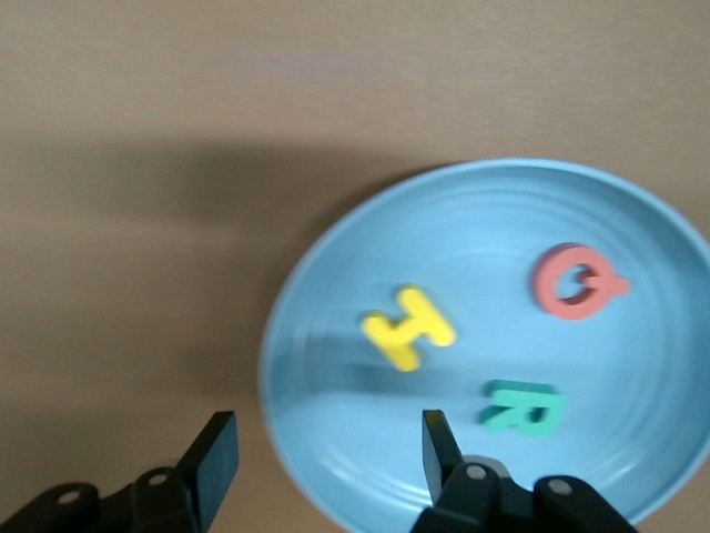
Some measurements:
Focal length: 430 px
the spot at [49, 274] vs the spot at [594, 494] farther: The spot at [49, 274]
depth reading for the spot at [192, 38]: 0.166 m
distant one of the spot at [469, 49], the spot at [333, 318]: The spot at [333, 318]
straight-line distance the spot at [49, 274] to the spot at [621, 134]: 0.258 m
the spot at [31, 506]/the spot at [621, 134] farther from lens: The spot at [621, 134]
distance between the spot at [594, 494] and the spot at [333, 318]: 0.120 m
